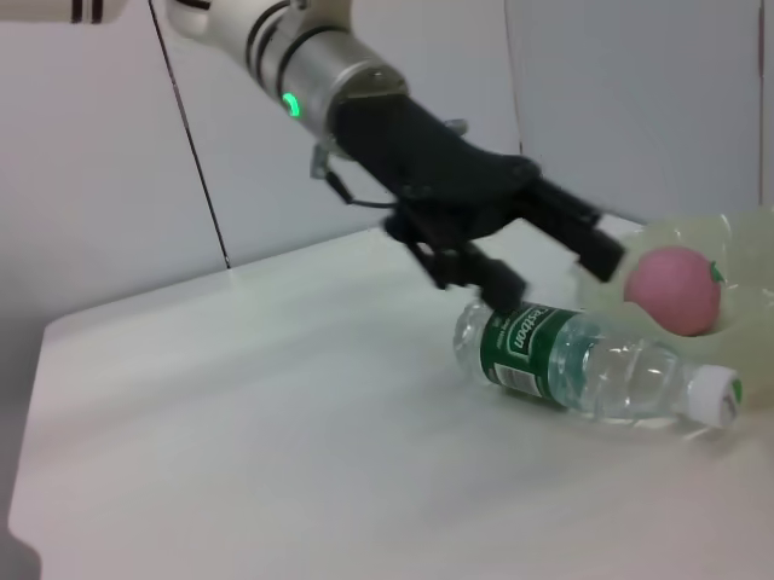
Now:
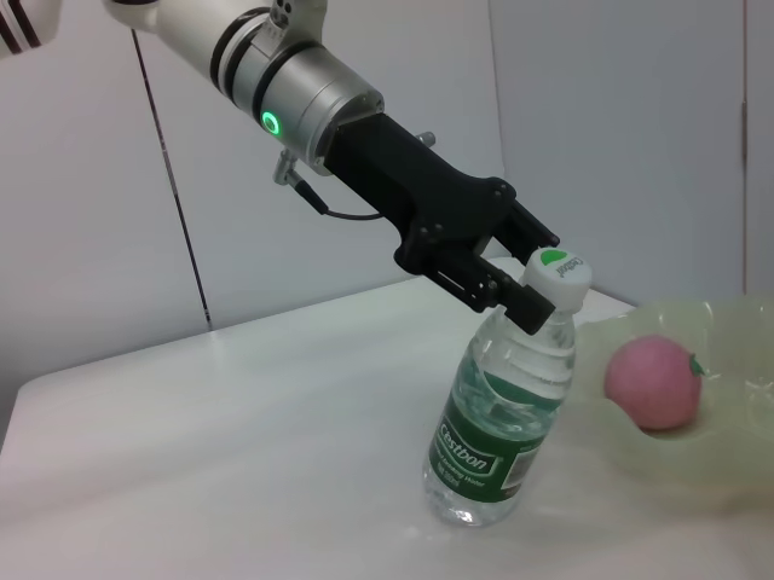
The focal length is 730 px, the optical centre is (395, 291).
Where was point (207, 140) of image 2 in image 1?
[218, 75]
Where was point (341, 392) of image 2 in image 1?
[363, 317]
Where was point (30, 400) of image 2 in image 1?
[57, 336]
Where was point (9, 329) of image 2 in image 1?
[31, 269]
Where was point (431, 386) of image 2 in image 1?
[451, 308]
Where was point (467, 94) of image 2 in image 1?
[477, 23]
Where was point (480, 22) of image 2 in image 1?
out of view
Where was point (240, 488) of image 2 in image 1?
[272, 404]
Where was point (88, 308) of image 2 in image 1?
[108, 247]
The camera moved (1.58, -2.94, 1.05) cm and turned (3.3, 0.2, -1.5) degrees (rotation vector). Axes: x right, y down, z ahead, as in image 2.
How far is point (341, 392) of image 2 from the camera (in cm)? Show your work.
Match in image 1: (363, 317)
Lens distortion: small
Without the rotation = (363, 317) rotated by (-3.3, -0.2, 1.5) degrees = (359, 358)
Disparity in y = 358 − 392 = -34 px
Pixels from centre = 358 − 291 = 67 px
Depth = (focal length × move down − pixels from centre × move ahead) ÷ disparity = (730 × (-2.94) − 67 × 1.05) ÷ (-34) = (-2146.2 − 70.35) ÷ (-34) = -2216.55 ÷ (-34) = 65.2 cm
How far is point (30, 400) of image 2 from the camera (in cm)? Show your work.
Match in image 1: (57, 336)
Lens distortion: small
Without the rotation = (57, 336) rotated by (-3.3, -0.2, 1.5) degrees = (51, 370)
Disparity in y = 370 − 400 = -30 px
Pixels from centre = 370 − 291 = 79 px
Depth = (focal length × move down − pixels from centre × move ahead) ÷ disparity = (730 × (-2.94) − 79 × 1.05) ÷ (-30) = (-2146.2 − 82.95) ÷ (-30) = -2229.15 ÷ (-30) = 74.3 cm
